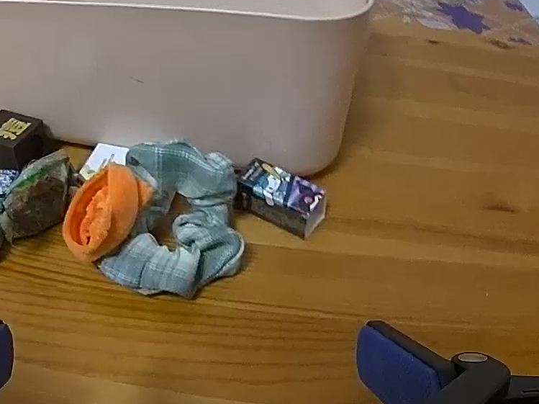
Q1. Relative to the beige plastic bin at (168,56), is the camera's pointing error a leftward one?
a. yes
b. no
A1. b

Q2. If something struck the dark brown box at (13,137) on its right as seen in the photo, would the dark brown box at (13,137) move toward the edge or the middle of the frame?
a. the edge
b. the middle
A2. a

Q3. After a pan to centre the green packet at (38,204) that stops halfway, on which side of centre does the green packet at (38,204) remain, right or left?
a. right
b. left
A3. b

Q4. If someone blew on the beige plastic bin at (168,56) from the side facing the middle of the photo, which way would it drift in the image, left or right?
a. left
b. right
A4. a

